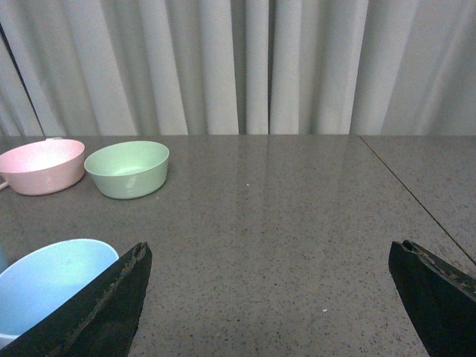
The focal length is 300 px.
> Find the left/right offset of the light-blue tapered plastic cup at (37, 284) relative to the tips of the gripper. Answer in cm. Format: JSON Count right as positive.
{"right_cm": -15.3}
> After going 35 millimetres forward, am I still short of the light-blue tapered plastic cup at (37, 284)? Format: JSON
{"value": true}
